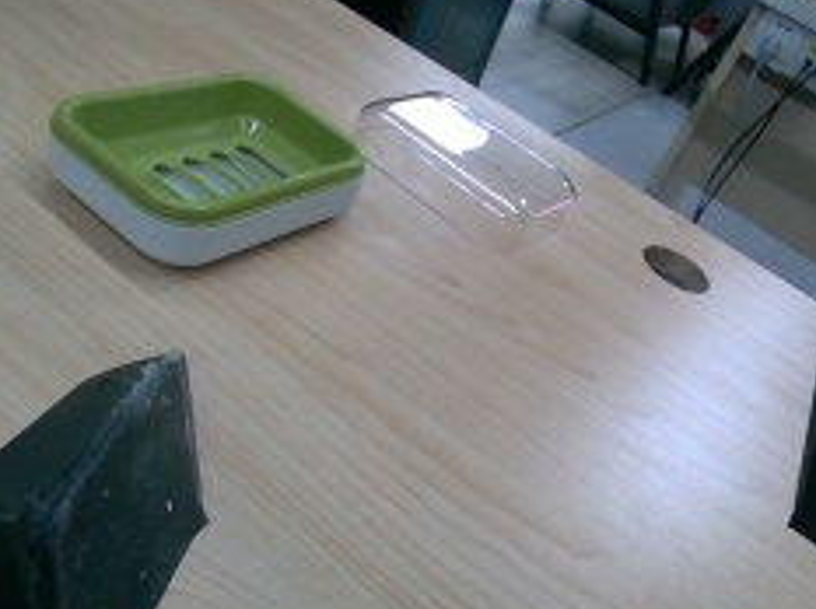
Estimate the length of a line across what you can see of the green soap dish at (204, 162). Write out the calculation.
Real size ≈ 13.6 cm
Edge pixels: (70, 188), (358, 150)
Apparent size = √((358 - 70)² + (188 - 150)²) = 290 px
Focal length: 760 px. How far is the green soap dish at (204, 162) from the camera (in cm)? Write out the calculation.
Distance = focal length · real size / apparent size = 760 · 13.6 / 290 = 35.6 cm
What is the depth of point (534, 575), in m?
0.277
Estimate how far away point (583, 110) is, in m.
2.617
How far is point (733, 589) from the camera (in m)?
0.311
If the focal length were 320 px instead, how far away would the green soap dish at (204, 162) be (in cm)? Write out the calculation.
Distance = focal length · real size / apparent size = 320 · 13.6 / 290 = 15.0 cm
